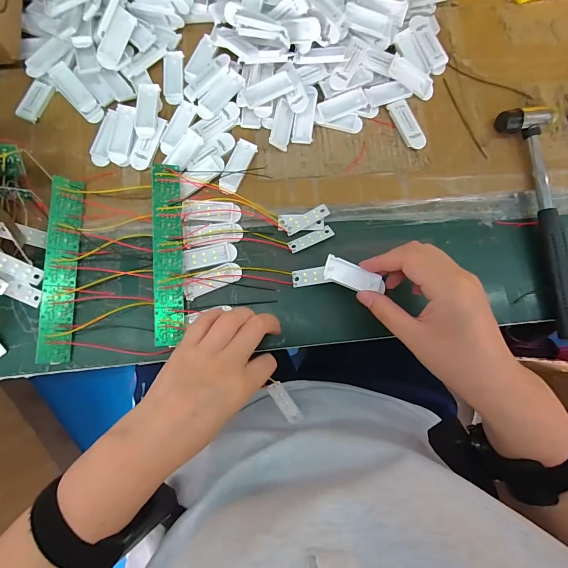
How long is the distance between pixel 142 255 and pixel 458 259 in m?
0.322

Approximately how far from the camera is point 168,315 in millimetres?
309

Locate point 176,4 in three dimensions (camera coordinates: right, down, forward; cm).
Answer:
(-10.7, -28.0, 33.7)

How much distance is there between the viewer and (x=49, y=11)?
0.347 meters

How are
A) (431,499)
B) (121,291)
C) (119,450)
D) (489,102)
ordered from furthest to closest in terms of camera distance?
(489,102) → (121,291) → (119,450) → (431,499)

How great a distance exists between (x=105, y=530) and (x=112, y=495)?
0.028m

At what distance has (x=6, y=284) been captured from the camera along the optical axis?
316 millimetres

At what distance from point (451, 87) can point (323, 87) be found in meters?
0.143

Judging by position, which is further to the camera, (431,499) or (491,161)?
(491,161)

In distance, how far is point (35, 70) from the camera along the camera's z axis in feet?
1.110

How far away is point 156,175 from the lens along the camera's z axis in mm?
324

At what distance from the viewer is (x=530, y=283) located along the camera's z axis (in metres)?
0.345

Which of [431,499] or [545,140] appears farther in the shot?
[545,140]

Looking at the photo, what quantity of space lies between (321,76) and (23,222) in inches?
12.93

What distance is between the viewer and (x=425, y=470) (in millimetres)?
218

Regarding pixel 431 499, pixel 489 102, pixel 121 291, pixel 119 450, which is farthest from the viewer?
pixel 489 102

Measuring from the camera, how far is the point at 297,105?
338mm

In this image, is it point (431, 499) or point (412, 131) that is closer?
point (431, 499)

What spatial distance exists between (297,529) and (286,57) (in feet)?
1.304

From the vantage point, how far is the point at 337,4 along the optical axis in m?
0.334

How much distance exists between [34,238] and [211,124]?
202mm

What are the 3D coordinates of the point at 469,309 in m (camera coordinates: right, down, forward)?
(0.127, 0.017, 0.230)

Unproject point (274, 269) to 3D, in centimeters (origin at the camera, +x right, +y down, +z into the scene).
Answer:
(-1.0, -1.5, 33.7)
